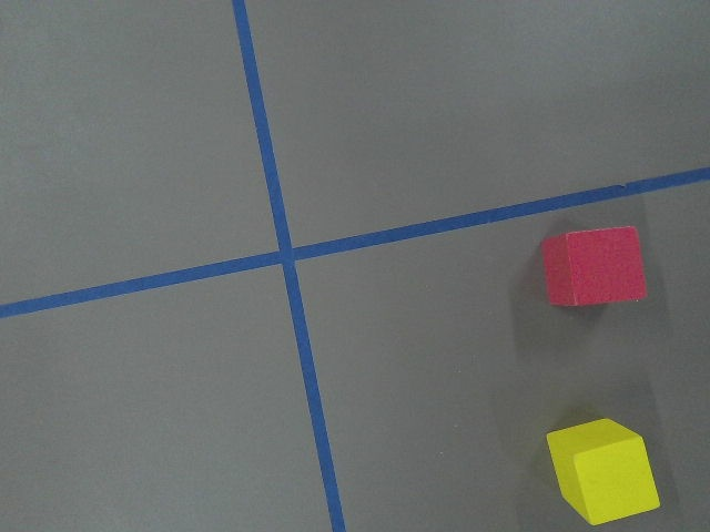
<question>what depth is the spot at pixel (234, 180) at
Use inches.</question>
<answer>about 15.7in</answer>
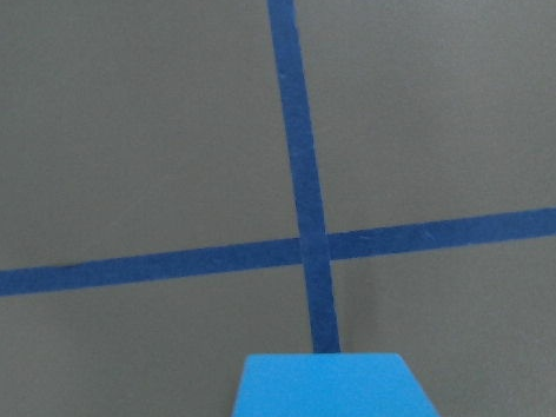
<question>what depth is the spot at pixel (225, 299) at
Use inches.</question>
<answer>about 8.1in</answer>
